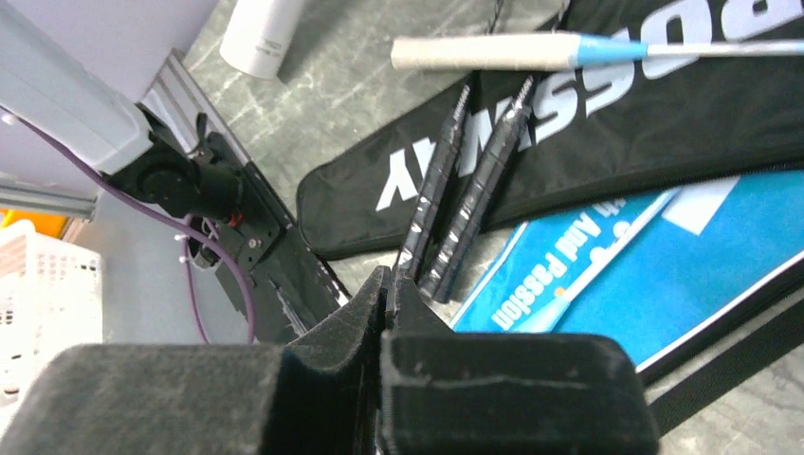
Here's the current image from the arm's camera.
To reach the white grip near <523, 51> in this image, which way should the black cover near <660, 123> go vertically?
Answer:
up
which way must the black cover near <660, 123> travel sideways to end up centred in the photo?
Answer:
left
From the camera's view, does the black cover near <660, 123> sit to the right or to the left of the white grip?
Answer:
right
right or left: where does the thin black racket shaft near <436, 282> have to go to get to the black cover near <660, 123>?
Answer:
right
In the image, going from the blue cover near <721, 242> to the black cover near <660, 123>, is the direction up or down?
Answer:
up
